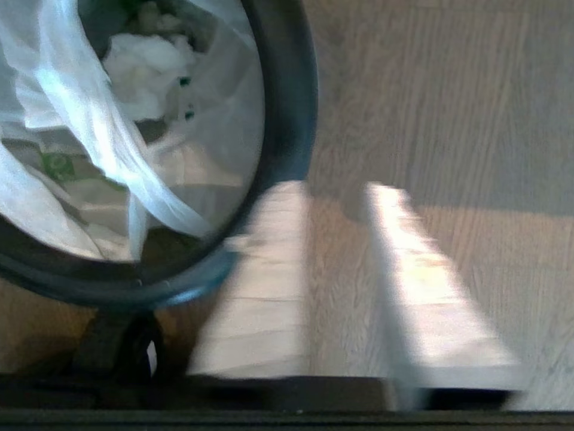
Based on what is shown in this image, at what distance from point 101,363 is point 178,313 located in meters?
0.14

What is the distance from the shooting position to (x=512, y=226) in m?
0.50

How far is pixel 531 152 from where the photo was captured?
0.47 m

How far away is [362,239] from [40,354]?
1.881 ft

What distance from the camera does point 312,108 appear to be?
165 millimetres

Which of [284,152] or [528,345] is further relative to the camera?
[528,345]

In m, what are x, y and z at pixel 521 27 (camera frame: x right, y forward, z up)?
(0.264, 0.422, 0.211)

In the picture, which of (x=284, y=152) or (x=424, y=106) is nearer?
(x=284, y=152)

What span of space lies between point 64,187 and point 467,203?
455 millimetres

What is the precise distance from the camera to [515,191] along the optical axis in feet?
1.59

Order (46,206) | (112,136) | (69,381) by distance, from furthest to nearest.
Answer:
(69,381) → (46,206) → (112,136)

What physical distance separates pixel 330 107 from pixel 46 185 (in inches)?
13.45

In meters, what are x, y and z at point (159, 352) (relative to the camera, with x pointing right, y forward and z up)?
(-0.190, 0.584, -0.205)

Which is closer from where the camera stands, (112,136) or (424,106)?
(112,136)

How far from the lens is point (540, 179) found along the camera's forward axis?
1.562ft

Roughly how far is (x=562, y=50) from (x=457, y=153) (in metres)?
0.16

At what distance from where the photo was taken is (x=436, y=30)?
0.43 meters

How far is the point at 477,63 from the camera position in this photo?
1.439 ft

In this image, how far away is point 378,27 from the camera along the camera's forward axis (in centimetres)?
43.8

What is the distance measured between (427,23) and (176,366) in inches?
23.66

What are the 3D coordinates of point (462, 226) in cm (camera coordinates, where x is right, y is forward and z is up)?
(23.5, 50.7, -1.4)

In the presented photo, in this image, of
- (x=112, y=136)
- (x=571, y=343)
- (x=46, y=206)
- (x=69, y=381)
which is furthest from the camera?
(x=571, y=343)

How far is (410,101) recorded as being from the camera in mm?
460
